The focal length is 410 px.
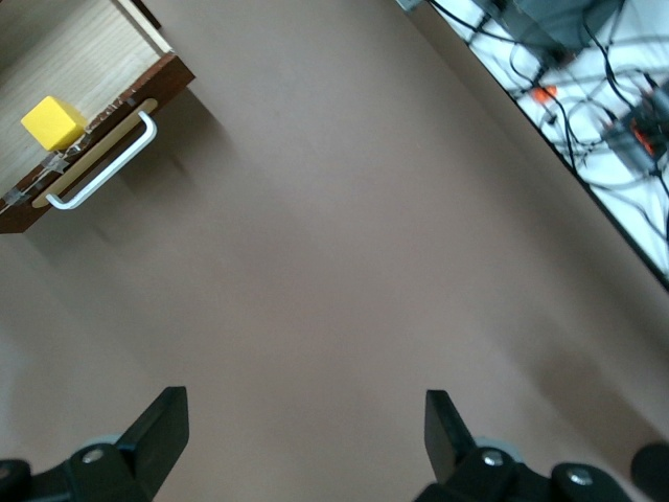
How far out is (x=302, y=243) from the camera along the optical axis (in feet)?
2.150

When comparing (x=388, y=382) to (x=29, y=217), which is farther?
(x=388, y=382)

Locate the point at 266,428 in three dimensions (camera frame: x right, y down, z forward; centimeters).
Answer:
(-11.7, 28.9, 66.2)

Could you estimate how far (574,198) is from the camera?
25.59 inches

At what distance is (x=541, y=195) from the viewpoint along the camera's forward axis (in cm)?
65.0

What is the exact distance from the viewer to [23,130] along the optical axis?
0.535m

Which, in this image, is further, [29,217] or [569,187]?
[569,187]

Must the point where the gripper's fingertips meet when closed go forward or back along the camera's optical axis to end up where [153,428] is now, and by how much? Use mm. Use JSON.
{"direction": "back", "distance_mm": 42}

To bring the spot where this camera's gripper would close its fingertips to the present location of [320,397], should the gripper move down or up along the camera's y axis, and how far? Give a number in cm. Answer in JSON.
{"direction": "down", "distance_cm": 17.8}

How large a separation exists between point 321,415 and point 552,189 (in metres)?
0.525

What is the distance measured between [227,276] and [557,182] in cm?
55.6

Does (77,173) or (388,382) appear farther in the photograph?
(388,382)

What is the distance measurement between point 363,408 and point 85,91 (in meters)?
0.616

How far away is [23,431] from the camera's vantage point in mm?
666

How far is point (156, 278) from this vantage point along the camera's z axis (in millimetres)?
659

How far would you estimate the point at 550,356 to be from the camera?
65.6cm

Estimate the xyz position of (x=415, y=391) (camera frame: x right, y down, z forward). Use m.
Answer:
(0.128, 0.227, 0.659)

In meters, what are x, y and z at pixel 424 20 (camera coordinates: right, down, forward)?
(0.141, -0.374, 0.646)

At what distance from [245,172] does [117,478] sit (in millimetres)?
593

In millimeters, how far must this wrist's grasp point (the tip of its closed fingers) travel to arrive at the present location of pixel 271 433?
561

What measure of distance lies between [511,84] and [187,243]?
22.27 inches

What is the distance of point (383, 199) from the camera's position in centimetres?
65.3

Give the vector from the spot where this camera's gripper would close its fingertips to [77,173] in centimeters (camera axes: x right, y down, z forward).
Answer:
(-31.9, -16.1, 34.6)

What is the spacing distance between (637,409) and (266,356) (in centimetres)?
61.4

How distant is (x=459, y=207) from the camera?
2.139 feet
